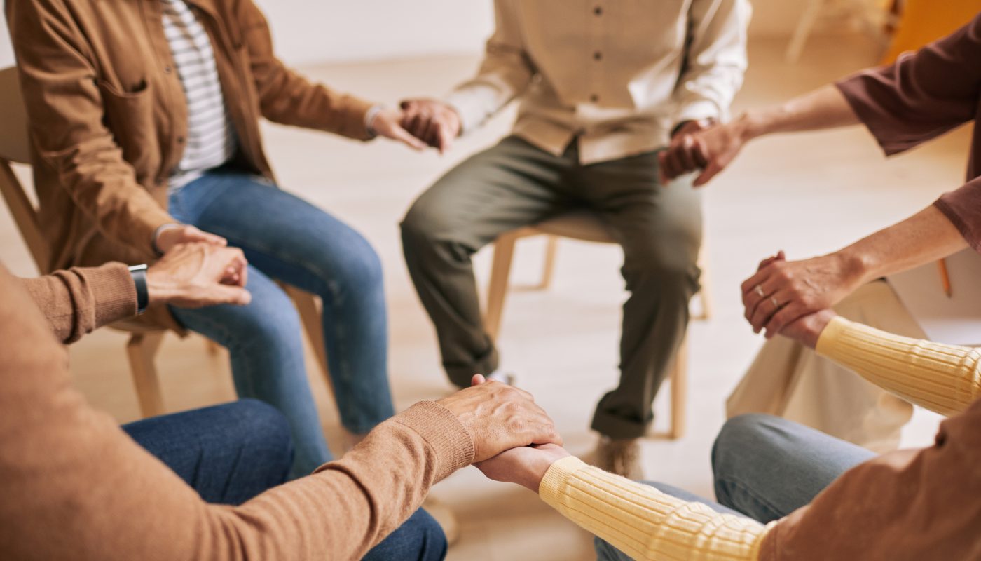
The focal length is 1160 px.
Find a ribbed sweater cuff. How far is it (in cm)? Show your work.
Location: (441, 435)
Edges: (414, 404), (466, 465)
Apparent size = sqrt((466 - 414)^2 + (465 - 404)^2) = 80 px
True size: about 9.4 cm
Depth = focal length * true size / apparent size = 1160 * 9.4 / 80 = 136.3 cm
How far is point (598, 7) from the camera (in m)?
1.999
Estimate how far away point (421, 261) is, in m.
1.944
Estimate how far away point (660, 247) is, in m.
1.869
